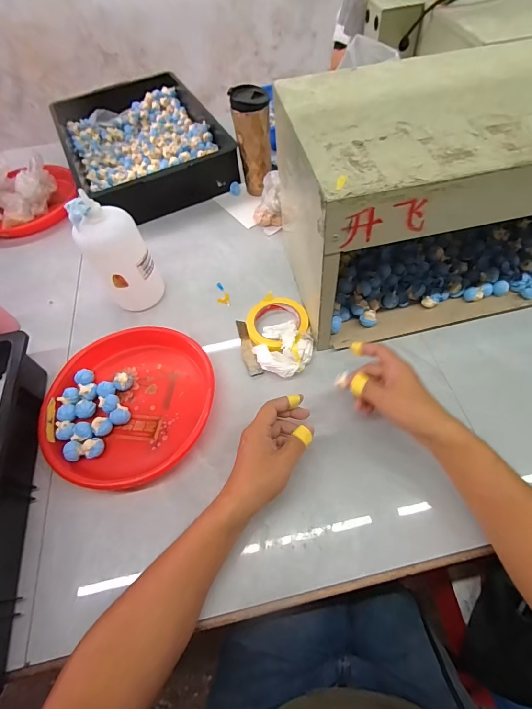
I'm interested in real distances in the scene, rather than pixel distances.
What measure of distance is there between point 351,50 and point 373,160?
0.404 metres

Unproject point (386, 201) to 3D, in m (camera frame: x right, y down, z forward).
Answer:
(0.125, -0.158, 0.350)

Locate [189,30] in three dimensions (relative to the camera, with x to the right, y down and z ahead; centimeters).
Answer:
(-35.5, -152.4, 162.3)

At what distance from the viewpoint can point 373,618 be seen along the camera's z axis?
0.512m

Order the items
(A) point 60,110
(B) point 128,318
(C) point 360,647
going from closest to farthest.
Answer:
1. (C) point 360,647
2. (B) point 128,318
3. (A) point 60,110

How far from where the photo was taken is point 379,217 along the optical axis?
36.6 cm

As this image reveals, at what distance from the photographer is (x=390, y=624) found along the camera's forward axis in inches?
19.84

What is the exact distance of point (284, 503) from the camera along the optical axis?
465mm

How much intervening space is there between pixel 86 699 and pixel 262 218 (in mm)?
729

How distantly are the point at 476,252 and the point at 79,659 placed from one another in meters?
0.769

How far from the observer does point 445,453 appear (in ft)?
1.269

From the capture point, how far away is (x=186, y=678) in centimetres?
92.8

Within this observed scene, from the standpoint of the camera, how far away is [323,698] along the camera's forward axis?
1.398ft

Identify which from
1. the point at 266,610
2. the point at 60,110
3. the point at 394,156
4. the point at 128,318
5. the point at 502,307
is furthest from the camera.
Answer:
the point at 60,110

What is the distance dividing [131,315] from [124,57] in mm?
1715

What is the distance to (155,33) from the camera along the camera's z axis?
1.619m

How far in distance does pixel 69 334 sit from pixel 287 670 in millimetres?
613

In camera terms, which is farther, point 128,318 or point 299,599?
point 128,318

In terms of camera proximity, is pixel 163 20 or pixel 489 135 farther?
pixel 163 20

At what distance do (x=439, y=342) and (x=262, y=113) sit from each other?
1.782 ft

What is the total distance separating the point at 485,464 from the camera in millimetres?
361

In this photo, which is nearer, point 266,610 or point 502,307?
point 266,610

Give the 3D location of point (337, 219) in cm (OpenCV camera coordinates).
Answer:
(7.6, -14.3, 36.0)
